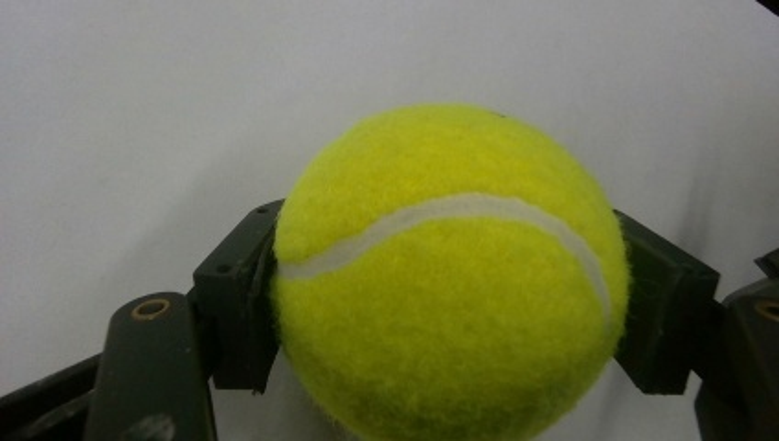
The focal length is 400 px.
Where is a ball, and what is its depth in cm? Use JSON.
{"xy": [451, 276], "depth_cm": 5.8}
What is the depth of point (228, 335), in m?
0.07
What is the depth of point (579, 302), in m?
0.06
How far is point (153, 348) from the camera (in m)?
0.06
